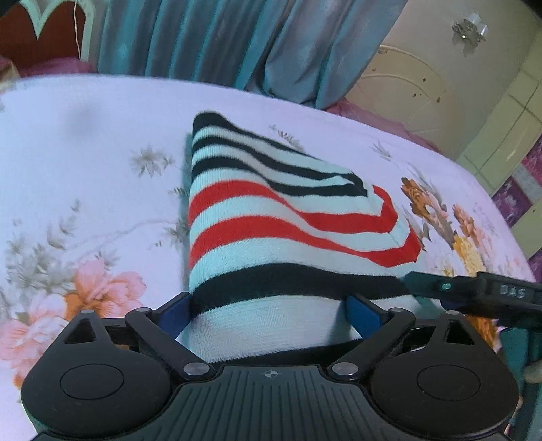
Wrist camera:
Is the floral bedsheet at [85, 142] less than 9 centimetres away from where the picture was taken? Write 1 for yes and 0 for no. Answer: 0
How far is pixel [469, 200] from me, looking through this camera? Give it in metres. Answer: Depth: 0.548 metres.
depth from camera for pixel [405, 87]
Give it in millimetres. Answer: Approximately 1374 millimetres.
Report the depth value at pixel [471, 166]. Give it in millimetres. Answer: Somewhere near 1871 millimetres.
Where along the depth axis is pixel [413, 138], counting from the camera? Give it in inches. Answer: Roughly 64.4 inches.
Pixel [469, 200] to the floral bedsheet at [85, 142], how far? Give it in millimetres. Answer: Around 837 millimetres.
